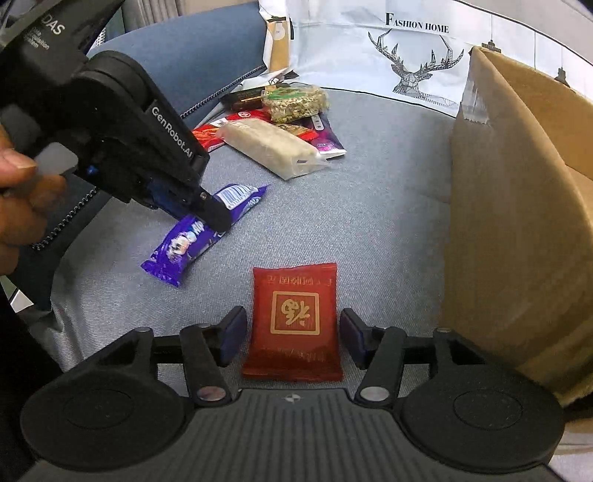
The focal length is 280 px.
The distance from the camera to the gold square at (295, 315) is 5.5 inches.
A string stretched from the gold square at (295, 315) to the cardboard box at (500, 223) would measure 4.4 inches.
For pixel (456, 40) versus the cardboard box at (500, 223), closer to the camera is the cardboard box at (500, 223).
